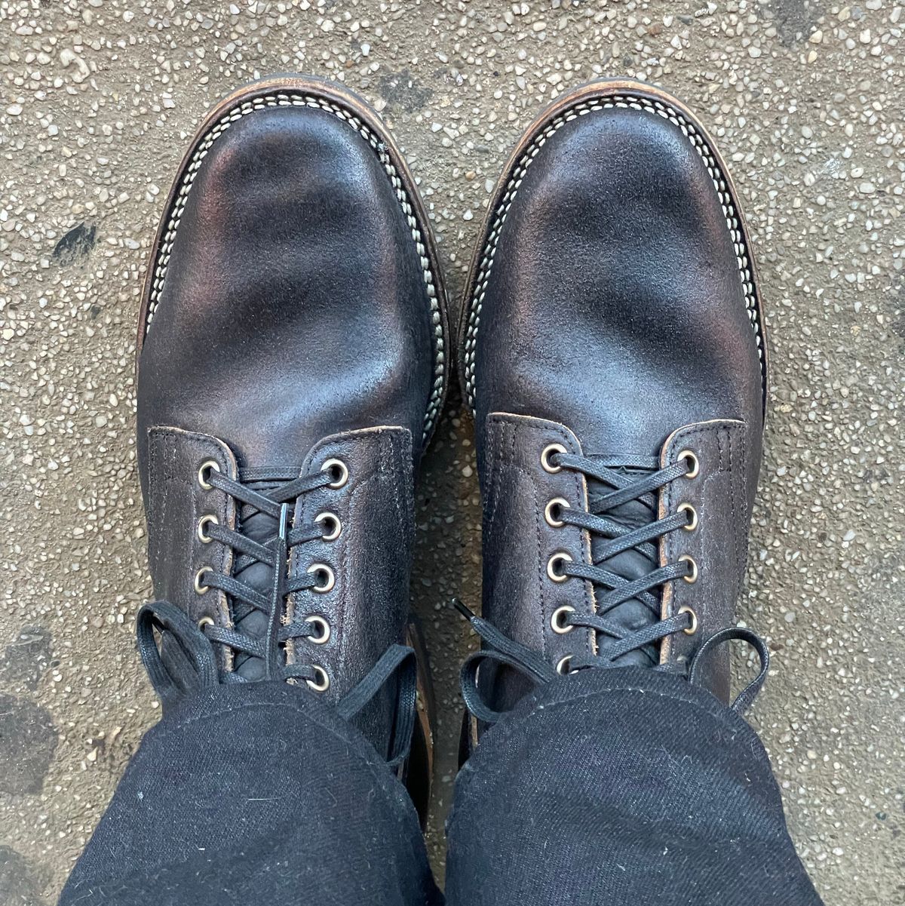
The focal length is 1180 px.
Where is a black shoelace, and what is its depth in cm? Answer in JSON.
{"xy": [613, 557], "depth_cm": 39.5}
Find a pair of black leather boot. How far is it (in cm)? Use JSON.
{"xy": [372, 376], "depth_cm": 40.7}
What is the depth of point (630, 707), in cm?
33.9
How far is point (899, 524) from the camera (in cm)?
44.3
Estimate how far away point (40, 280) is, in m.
0.440
